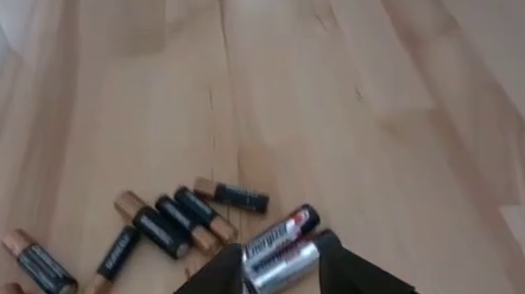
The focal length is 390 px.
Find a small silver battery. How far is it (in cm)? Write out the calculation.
Position in the image: (270, 275)
Endpoints: (250, 288), (337, 239)
Apparent size = sqrt((337 - 250)**2 + (288 - 239)**2) = 100 px
True size ~ 4.9 cm
Distance from the camera = focal length * true size / apparent size = 390 * 4.9 / 100 = 19.1 cm
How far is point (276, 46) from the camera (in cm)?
29.3
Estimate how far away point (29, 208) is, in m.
0.224
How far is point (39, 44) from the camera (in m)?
0.310
